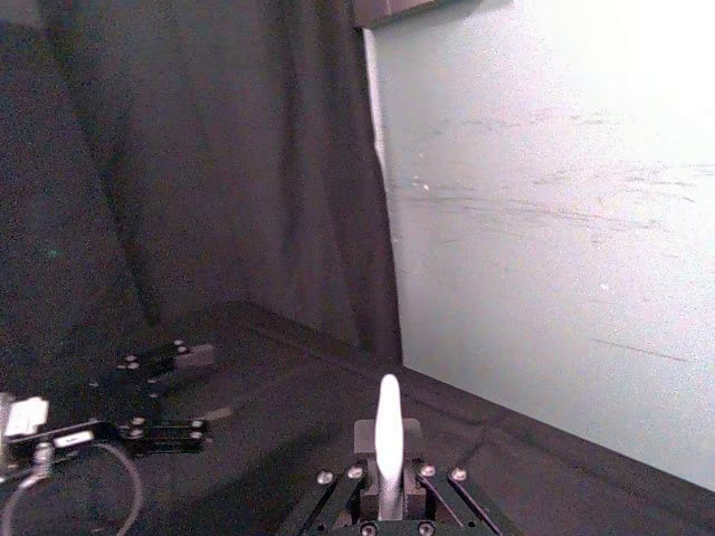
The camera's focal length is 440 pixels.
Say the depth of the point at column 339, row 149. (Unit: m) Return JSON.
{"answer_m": 0.860}
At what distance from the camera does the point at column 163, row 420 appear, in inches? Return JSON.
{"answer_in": 13.3}
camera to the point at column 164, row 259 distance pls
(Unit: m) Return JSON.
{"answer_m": 0.791}
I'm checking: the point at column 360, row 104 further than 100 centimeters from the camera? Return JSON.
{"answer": false}
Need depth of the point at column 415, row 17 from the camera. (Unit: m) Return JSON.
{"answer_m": 0.751}
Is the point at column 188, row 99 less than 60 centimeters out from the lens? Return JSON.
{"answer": false}
